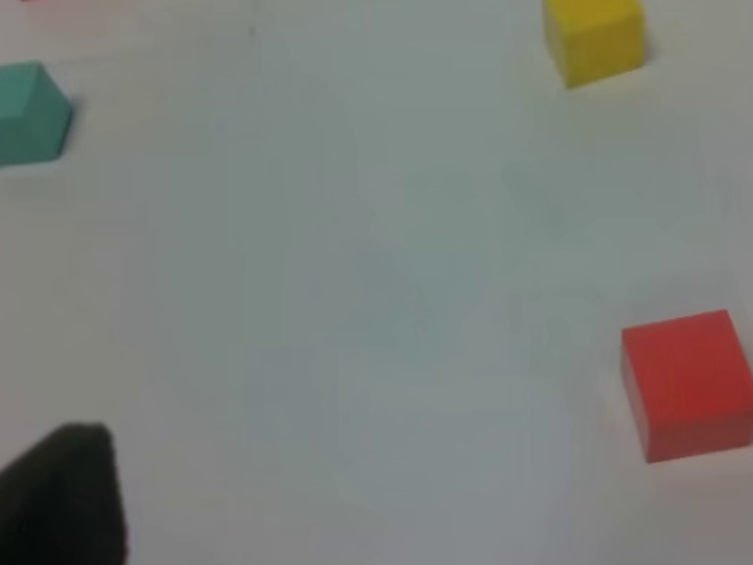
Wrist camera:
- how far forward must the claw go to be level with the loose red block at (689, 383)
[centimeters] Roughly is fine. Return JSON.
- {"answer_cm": 16}
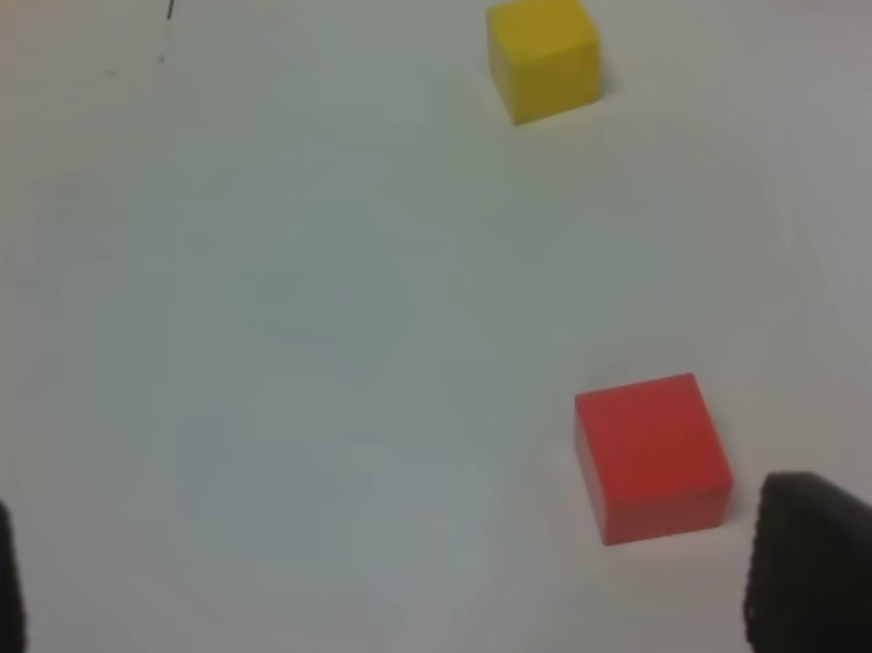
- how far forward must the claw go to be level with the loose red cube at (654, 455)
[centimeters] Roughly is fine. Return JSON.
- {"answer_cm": 16}
